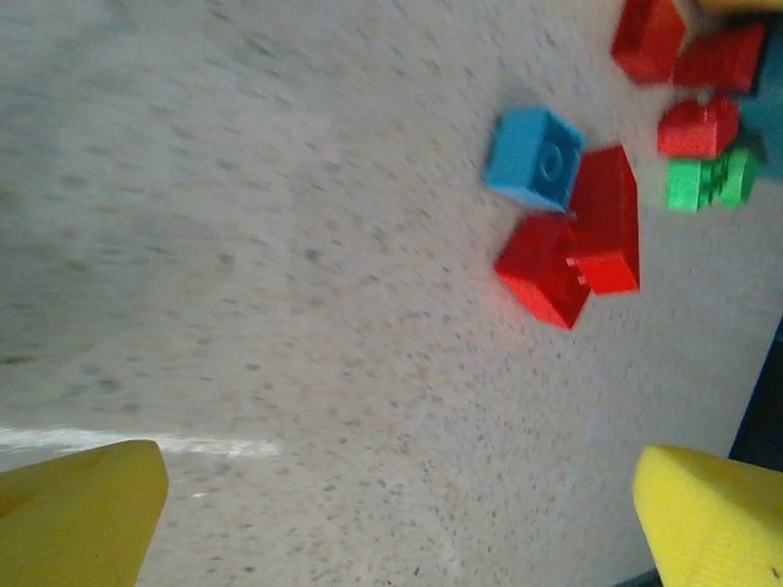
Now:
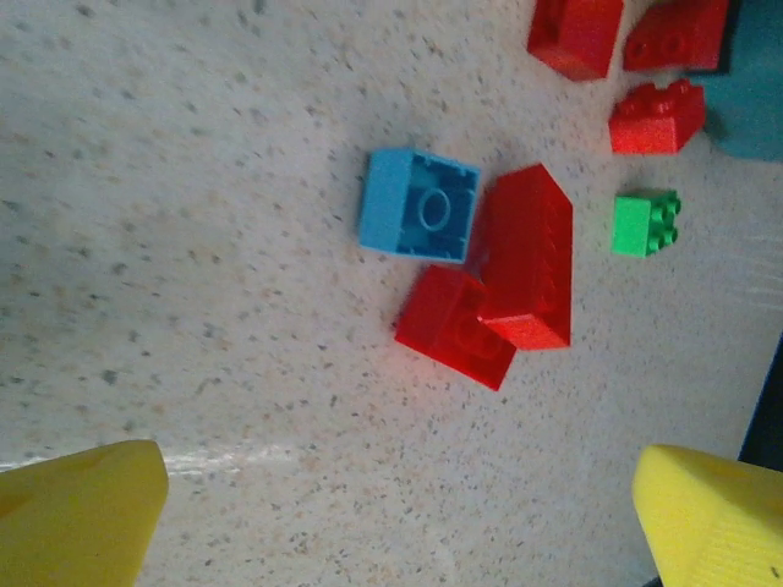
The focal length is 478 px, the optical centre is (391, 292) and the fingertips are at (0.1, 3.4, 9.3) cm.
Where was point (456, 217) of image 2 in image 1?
[565, 172]
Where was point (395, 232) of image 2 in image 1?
[526, 174]
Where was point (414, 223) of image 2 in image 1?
[538, 170]
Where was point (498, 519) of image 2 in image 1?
[539, 469]
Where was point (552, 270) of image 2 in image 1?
[628, 226]
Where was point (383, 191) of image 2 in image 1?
[514, 143]
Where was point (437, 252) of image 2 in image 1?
[550, 197]
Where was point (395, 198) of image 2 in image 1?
[527, 147]
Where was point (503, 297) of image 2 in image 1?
[592, 242]
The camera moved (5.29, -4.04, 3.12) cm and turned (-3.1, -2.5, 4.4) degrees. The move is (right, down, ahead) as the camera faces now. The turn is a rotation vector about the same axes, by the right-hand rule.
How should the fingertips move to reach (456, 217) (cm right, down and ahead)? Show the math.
Match in image 1: (565, 172)
Lens distortion: small
With the camera's turn undone = (565, 172) rotated by (3.1, 2.5, -4.4) degrees = (581, 127)
Disparity in x = 581 - 456 = 125 px
Pixels from centre = 581 - 391 = 190 px
Depth = (focal length * move right - pixels from centre * move ahead) / disparity = (478 * 5.29 - 190 * 3.12) / 125 = (2528.62 - 592.8) / 125 = 1935.82 / 125 = 15.5 cm
Right of the camera = (x - centre x) * depth / focal length = (456 - 391) * 15.5 / 478 = 2.1 cm
Down from the camera = (y - centre y) * depth / focal length = (217 - 292) * 15.5 / 478 = -2.4 cm
Offset = (right, down, depth) - fingertips = (2.1, -2.4, 15.5) - (0.1, 3.4, 9.3) = (2.0, -5.8, 6.2) cm
Would closing now pinch that exact spot? no
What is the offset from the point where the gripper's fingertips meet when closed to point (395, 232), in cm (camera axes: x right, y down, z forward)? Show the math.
Match in image 1: (526, 174)
Lens distortion: small
With the camera's turn undone = (526, 174) rotated by (3.1, 2.5, -4.4) degrees = (540, 133)
Disparity in x = 540 - 395 = 145 px
Pixels from centre = 540 - 391 = 149 px
Depth = (focal length * move right - pixels from centre * move ahead) / disparity = (478 * 5.29 - 149 * 3.12) / 145 = (2528.62 - 464.88) / 145 = 2063.74 / 145 = 14.2 cm
Right of the camera = (x - centre x) * depth / focal length = (395 - 391) * 14.2 / 478 = 0.1 cm
Down from the camera = (y - centre y) * depth / focal length = (232 - 292) * 14.2 / 478 = -1.8 cm
Offset = (right, down, depth) - fingertips = (0.1, -1.8, 14.2) - (0.1, 3.4, 9.3) = (0.0, -5.2, 4.9) cm
Would closing now pinch that exact spot? no
